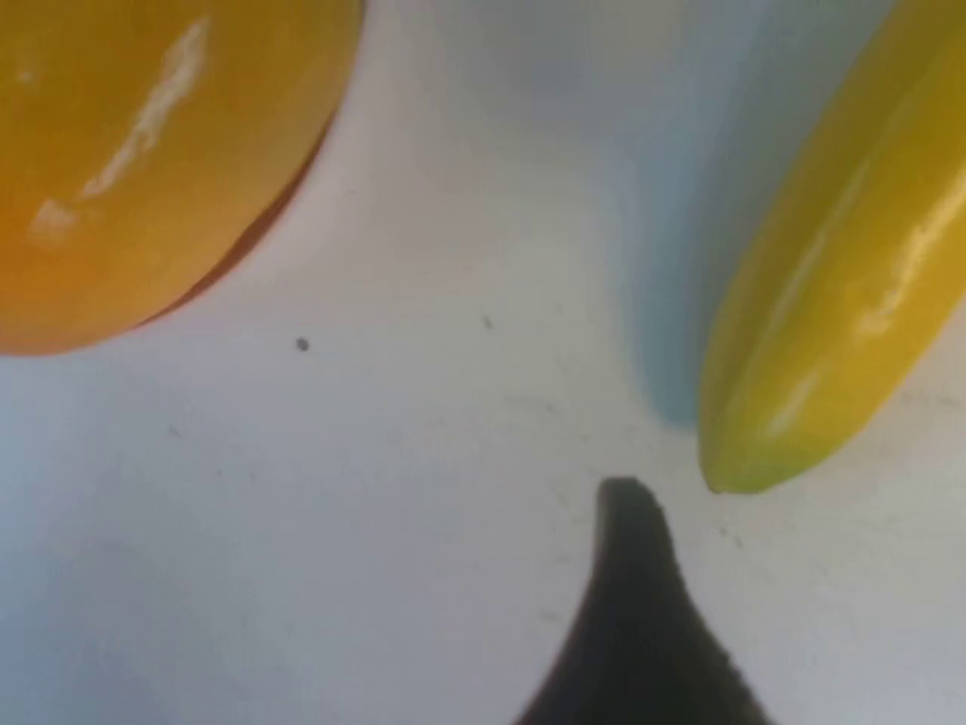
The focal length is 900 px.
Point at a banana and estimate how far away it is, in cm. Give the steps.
Pixel: (850, 280)
Endpoints: (773, 210), (954, 307)
Size in the image = sqrt((954 - 773)^2 + (307 - 210)^2) = 205 px
Real size ≈ 3.4 cm
Depth = focal length * real size / size in the image = 900 * 3.4 / 205 = 14.9 cm
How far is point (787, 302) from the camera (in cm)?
16.1
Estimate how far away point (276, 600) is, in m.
0.246
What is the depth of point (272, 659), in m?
0.252
